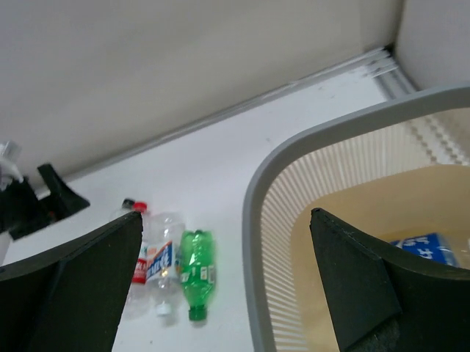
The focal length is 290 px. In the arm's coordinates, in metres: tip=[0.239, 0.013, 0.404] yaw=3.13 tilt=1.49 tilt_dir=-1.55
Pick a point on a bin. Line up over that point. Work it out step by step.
Bin: pixel (416, 131)
Where the gripper would land: (317, 307)
Gap right in the picture ~ 0.133 m
Gap up in the picture ~ 0.111 m
Picture right, in the arm's axes = (cos(yaw), sin(yaw)) = (cos(3.13), sin(3.13)) = (-1.000, 0.012)
Picture up, in the arm's axes = (-sin(yaw), cos(yaw)) = (-0.012, -1.000)
Move = gap right * picture right + gap up * picture up = 0.133 * (-1.000, 0.012) + 0.111 * (-0.012, -1.000) = (-0.134, -0.109) m
Goal = tip + move = (0.239, 0.013) + (-0.134, -0.109) = (0.105, -0.096) m
Length of the move = sqrt((-0.134)**2 + (-0.109)**2) = 0.173 m
Lined up to begin with (within 0.02 m)? 0.173 >= 0.02, so no
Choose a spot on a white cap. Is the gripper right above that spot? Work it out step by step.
White cap: pixel (164, 309)
Where the gripper would land: (317, 307)
Gap right in the picture ~ -0.278 m
Gap up in the picture ~ 0.035 m
Picture right, in the arm's axes = (cos(yaw), sin(yaw)) = (cos(3.13), sin(3.13)) = (-1.000, 0.012)
Picture up, in the arm's axes = (-sin(yaw), cos(yaw)) = (-0.012, -1.000)
Move = gap right * picture right + gap up * picture up = -0.278 * (-1.000, 0.012) + 0.035 * (-0.012, -1.000) = (0.278, -0.038) m
Goal = tip + move = (0.239, 0.013) + (0.278, -0.038) = (0.517, -0.025) m
Length of the move = sqrt(0.278**2 + (-0.038)**2) = 0.281 m
Lined up (within 0.02 m)? 0.281 >= 0.02, so no
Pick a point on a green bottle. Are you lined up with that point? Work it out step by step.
Green bottle: pixel (198, 269)
Where the gripper would land: (317, 307)
Gap right in the picture ~ -0.209 m
Gap up in the picture ~ 0.096 m
Picture right, in the arm's axes = (cos(yaw), sin(yaw)) = (cos(3.13), sin(3.13)) = (-1.000, 0.012)
Picture up, in the arm's axes = (-sin(yaw), cos(yaw)) = (-0.012, -1.000)
Move = gap right * picture right + gap up * picture up = -0.209 * (-1.000, 0.012) + 0.096 * (-0.012, -1.000) = (0.208, -0.099) m
Goal = tip + move = (0.239, 0.013) + (0.208, -0.099) = (0.447, -0.086) m
Length of the move = sqrt(0.208**2 + (-0.099)**2) = 0.230 m
Lined up (within 0.02 m)? 0.230 >= 0.02, so no
